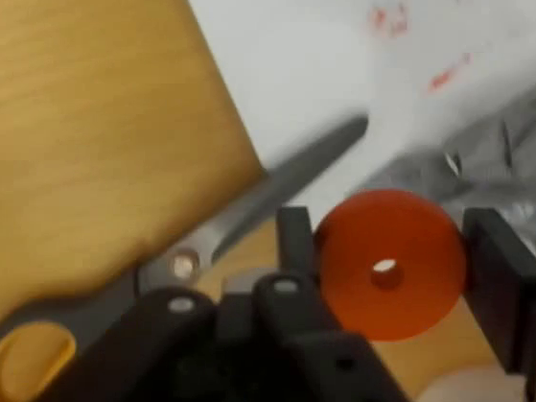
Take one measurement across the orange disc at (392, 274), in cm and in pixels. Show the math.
Physical size ≈ 3.6 cm
Edges: (387, 189), (397, 340)
Apparent size = √((397 − 387)² + (340 − 189)²) = 151 px
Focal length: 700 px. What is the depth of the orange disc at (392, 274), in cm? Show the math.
Distance from the camera = focal length × physical size / apparent size = 700 × 3.6 / 151 = 16.7 cm
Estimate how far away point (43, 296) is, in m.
0.269
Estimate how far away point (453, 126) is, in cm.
23.2
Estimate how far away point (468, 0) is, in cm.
21.3
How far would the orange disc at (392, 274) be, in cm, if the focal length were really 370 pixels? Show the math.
Distance from the camera = focal length × physical size / apparent size = 370 × 3.6 / 151 = 8.8 cm
